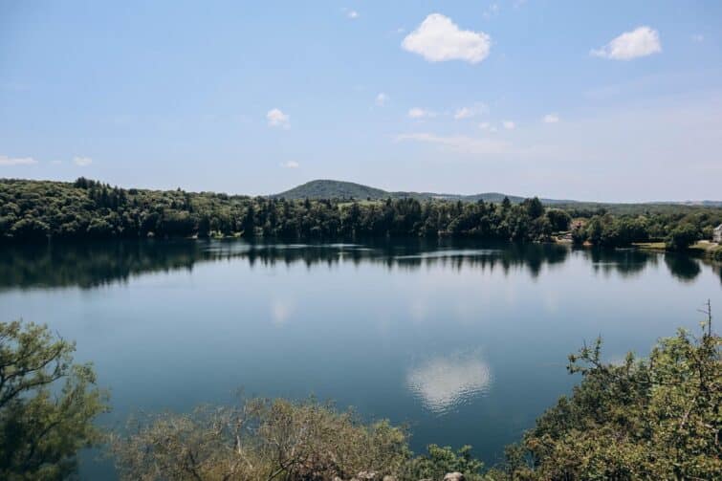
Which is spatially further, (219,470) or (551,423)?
(551,423)

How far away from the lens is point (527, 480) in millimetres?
15930

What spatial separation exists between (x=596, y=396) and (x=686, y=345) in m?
7.92

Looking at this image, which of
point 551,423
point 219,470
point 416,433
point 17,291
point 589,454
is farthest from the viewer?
point 17,291

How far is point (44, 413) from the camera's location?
71.5 ft

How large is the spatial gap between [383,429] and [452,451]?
18.2 ft

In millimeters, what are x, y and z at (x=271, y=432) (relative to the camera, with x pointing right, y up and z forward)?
(-4018, -8592, 19172)

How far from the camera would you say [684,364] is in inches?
576

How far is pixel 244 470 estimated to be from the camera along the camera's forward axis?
17.9 metres

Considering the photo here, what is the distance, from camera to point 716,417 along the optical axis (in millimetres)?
11617

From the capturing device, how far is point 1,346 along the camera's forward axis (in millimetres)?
21984

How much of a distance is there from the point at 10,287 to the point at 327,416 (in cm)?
7252

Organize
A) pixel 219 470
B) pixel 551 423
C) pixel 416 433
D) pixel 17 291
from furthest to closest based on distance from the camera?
pixel 17 291 > pixel 416 433 > pixel 551 423 > pixel 219 470

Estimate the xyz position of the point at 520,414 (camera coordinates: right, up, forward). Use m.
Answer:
(10.98, -11.96, 29.48)

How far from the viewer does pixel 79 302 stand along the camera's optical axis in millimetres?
61250

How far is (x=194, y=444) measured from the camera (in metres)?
18.6

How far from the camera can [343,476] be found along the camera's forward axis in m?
18.3

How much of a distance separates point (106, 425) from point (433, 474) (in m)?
21.5

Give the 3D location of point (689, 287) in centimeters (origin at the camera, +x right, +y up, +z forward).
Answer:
(5479, -780, 7144)

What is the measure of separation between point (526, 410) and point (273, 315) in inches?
1393

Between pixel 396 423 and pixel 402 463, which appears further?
pixel 396 423

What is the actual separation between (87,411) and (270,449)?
11.4m

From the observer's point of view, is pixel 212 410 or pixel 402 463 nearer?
pixel 402 463
